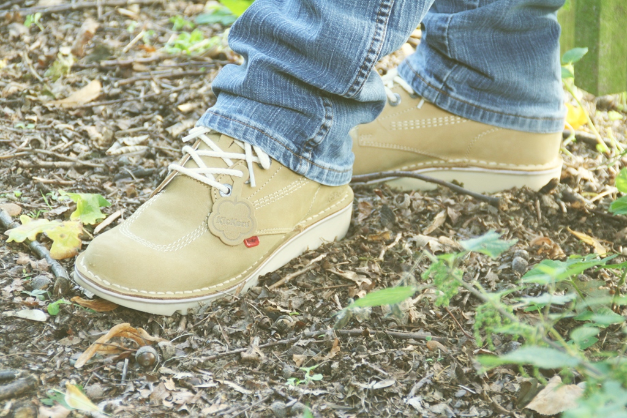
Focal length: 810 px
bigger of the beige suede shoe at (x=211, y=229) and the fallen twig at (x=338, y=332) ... The beige suede shoe
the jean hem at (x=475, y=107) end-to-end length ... 19.1 cm
